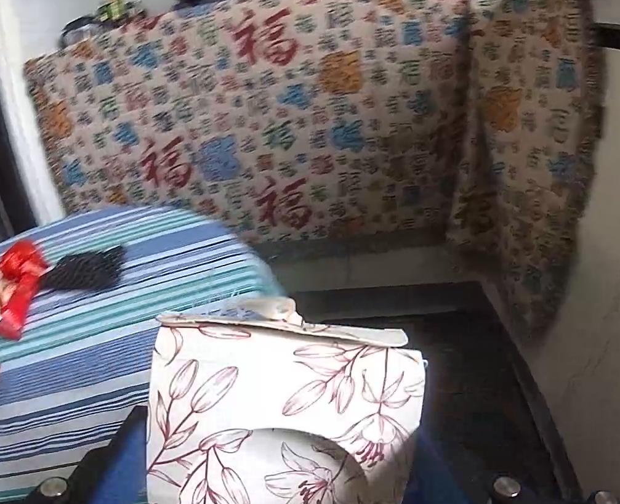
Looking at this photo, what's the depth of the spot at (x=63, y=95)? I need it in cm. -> About 65.1 cm.
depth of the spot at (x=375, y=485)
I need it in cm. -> About 9.5 cm.
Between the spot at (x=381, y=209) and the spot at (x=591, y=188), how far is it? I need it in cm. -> About 46.1 cm.
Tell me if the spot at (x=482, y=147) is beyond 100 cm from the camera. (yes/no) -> No.
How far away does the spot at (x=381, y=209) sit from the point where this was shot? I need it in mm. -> About 827 mm.
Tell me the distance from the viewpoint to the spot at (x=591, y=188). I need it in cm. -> About 45.9 cm.
